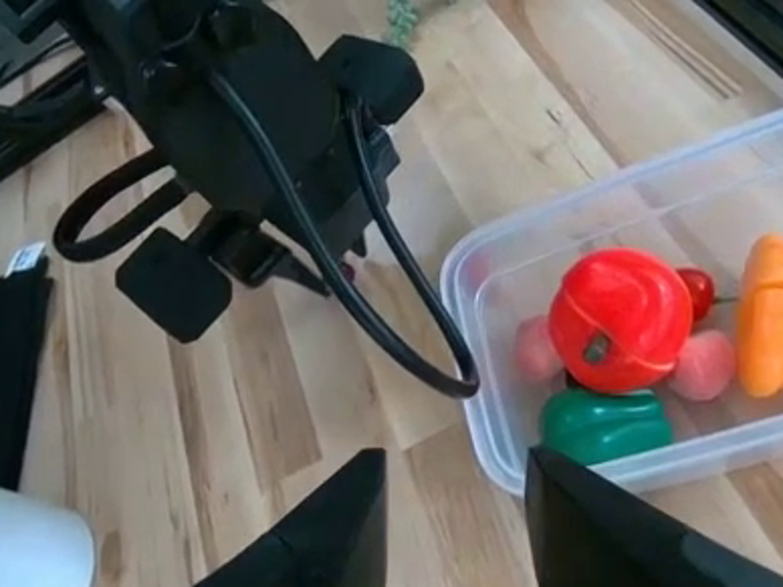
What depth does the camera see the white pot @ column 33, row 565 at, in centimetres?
36.7 centimetres
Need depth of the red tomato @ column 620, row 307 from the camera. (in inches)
10.3 inches
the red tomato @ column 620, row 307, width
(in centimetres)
5.3 centimetres
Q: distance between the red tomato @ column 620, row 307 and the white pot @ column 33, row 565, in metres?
0.343 metres
